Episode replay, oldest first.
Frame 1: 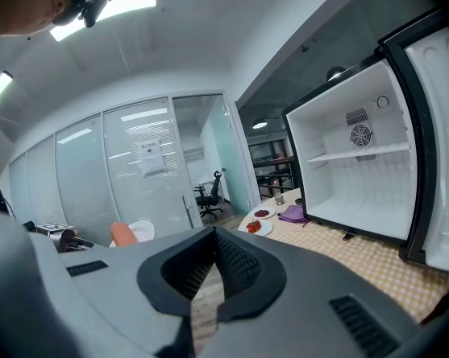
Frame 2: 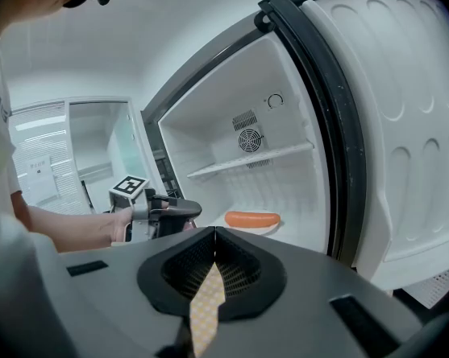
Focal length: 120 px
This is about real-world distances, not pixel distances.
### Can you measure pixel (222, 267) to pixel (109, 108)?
225cm

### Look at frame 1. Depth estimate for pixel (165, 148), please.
148cm

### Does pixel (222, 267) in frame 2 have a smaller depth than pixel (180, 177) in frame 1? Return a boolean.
True

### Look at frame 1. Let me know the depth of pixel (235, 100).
177cm

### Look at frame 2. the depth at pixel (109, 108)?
118cm

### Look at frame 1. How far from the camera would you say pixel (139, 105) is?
131cm

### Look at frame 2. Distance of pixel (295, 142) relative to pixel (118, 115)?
237cm

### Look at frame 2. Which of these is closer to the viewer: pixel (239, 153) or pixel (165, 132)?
Pixel (165, 132)

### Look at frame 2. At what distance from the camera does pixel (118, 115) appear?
140cm

